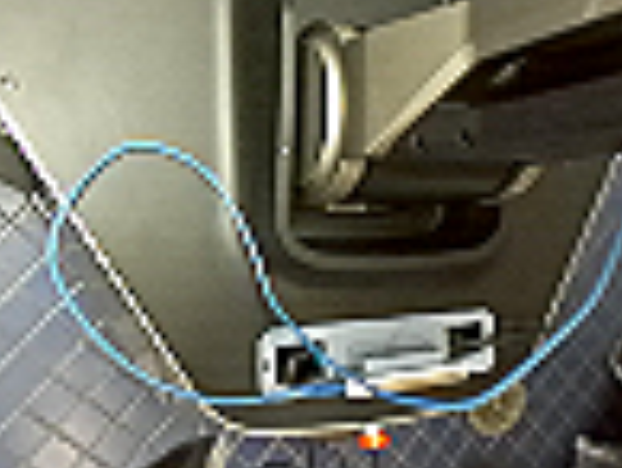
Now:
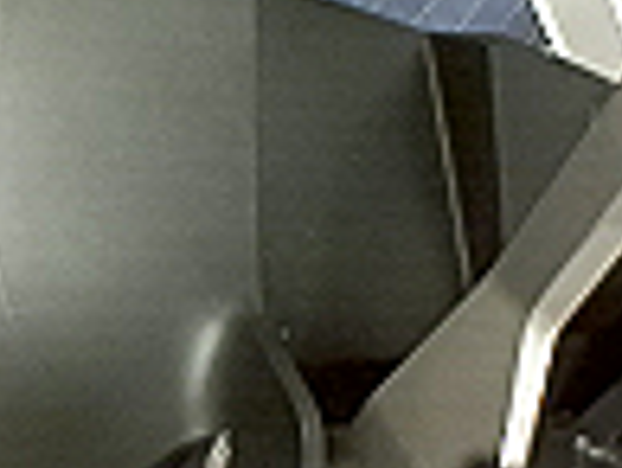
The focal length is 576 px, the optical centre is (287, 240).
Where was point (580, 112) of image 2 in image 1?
out of view
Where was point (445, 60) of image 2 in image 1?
out of view
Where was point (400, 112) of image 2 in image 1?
out of view
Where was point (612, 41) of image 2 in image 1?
out of view
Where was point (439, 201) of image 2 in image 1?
out of view
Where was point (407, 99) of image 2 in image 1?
out of view
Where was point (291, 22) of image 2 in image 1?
out of view
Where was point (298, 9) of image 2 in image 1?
out of view
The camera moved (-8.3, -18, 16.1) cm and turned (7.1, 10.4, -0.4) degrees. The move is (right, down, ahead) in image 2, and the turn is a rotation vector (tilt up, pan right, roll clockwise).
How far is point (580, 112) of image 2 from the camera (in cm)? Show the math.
Match in image 1: out of view, so can't triangulate
Depth ≈ 47.3 cm
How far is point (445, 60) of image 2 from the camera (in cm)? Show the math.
Match in image 1: out of view, so can't triangulate
Depth ≈ 43.8 cm
